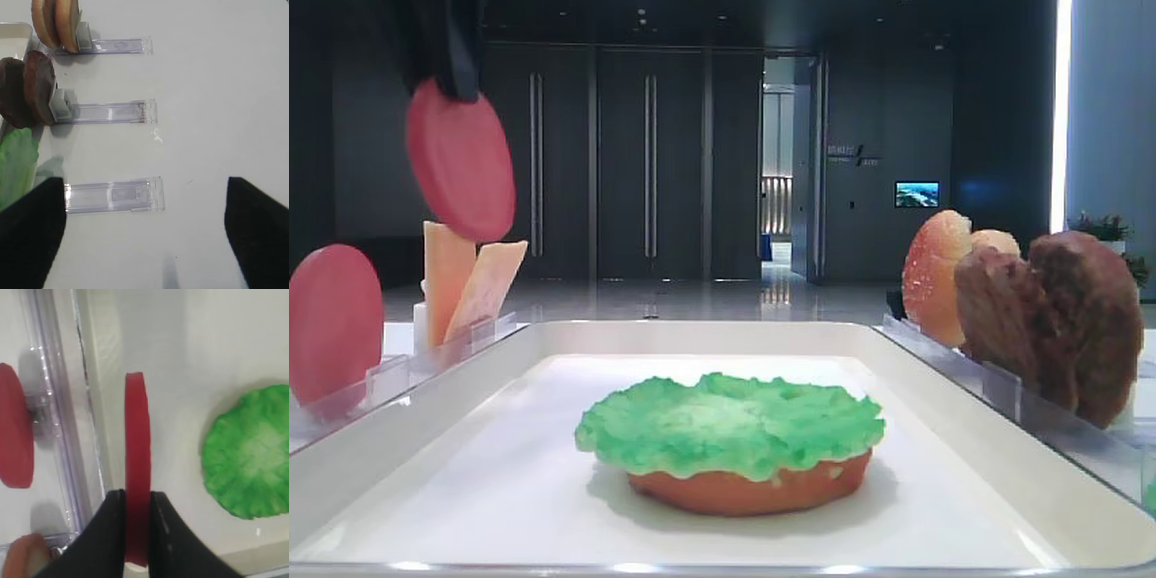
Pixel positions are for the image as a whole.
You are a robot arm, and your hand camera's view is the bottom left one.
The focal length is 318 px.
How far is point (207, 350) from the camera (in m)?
0.247
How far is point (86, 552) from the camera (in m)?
0.077
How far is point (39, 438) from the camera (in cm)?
25.3
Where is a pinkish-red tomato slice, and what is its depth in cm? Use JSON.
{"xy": [137, 446], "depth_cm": 10.7}
